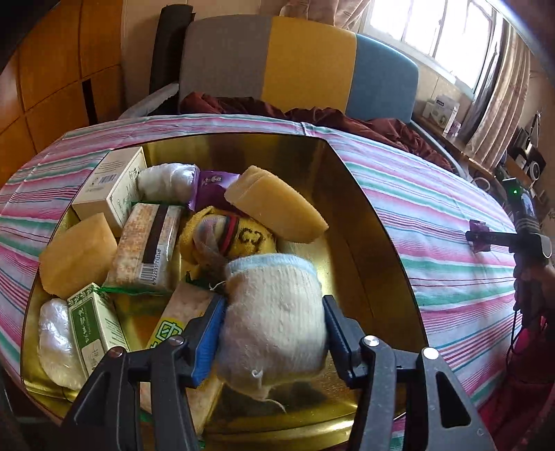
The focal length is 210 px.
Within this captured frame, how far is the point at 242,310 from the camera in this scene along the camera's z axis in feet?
0.300

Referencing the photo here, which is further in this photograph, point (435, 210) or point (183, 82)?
point (183, 82)

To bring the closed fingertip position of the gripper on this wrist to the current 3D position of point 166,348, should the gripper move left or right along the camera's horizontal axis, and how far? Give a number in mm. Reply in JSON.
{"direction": "left", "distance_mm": 40}

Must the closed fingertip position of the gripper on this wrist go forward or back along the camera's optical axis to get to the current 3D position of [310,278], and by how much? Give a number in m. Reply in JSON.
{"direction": "back", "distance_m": 0.025}

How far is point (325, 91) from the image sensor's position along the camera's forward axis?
0.733m

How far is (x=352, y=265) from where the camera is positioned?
19.0 centimetres

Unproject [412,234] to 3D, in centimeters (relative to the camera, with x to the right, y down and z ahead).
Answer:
(17.9, -1.0, 23.2)

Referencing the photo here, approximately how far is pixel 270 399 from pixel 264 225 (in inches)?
4.75

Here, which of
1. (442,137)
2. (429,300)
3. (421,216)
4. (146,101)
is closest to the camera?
(429,300)

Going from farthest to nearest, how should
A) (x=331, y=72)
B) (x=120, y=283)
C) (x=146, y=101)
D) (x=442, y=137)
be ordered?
(x=442, y=137)
(x=331, y=72)
(x=146, y=101)
(x=120, y=283)

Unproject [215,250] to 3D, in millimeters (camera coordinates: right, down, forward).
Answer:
(-35, 5, 127)

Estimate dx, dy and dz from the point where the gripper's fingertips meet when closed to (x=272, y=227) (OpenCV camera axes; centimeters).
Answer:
(0.0, -4.5, 1.6)

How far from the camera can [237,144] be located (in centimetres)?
23.1

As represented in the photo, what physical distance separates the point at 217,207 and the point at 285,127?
28.0cm

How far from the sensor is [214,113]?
422 millimetres

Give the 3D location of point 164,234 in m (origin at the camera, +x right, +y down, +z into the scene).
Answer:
(-0.088, -0.006, 0.157)

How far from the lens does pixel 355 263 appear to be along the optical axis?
0.190 meters

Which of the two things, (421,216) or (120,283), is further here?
(421,216)

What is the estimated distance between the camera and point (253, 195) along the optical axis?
0.135 metres

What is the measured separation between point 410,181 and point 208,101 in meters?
0.493

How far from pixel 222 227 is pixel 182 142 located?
0.515 ft

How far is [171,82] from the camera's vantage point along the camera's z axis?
2.333 feet

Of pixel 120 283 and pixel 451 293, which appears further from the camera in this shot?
pixel 451 293

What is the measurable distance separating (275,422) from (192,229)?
0.143 metres

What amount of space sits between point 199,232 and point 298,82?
89.8 cm

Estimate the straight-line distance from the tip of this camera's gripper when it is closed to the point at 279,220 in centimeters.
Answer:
5.2

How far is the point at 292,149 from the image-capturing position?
242 mm
